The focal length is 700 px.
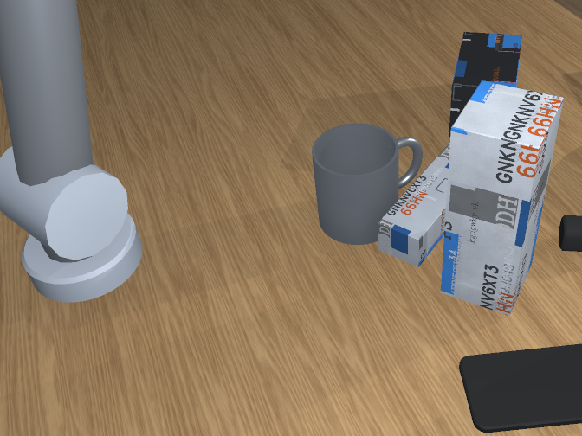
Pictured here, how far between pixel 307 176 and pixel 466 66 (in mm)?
222

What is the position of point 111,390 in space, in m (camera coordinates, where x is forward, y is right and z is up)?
(0.614, -0.156, -0.150)

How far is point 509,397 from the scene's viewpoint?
55.8 centimetres

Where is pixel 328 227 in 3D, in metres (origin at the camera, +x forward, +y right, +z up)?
(0.713, 0.038, -0.009)

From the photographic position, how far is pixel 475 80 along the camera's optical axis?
77.4 centimetres

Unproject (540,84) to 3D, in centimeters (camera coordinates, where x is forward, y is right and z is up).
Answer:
(88.2, 31.8, 17.0)

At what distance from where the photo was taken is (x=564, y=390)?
0.557m

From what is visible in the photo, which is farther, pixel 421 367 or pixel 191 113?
pixel 191 113

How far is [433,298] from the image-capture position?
25.57 inches

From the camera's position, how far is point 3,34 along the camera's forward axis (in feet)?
1.825

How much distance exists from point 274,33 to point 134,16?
246 millimetres

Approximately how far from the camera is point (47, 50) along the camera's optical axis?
22.19 inches

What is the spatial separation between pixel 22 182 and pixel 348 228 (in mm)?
306

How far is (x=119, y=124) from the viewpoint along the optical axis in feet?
2.995

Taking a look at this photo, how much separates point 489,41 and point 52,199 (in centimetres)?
53.2

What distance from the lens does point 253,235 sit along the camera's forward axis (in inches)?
28.99

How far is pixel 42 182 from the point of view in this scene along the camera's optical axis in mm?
625

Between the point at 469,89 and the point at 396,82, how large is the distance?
163 mm

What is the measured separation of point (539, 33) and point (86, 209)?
2.221ft
